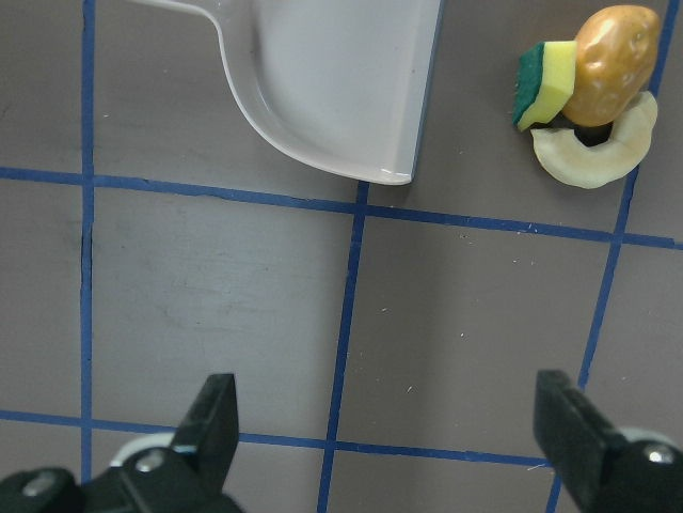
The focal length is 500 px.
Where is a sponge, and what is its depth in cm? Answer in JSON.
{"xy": [546, 72], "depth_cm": 38.4}
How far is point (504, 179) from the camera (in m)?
0.45
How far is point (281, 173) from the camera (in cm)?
43.7
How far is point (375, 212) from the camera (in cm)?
44.7
